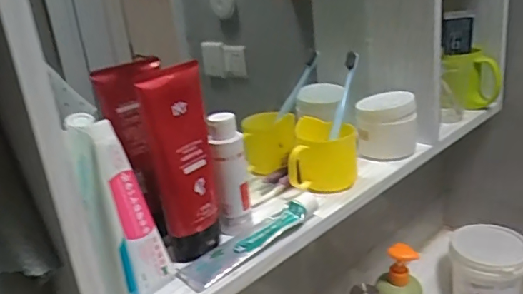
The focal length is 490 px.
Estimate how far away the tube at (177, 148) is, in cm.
46.0
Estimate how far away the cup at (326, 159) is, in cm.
60.6
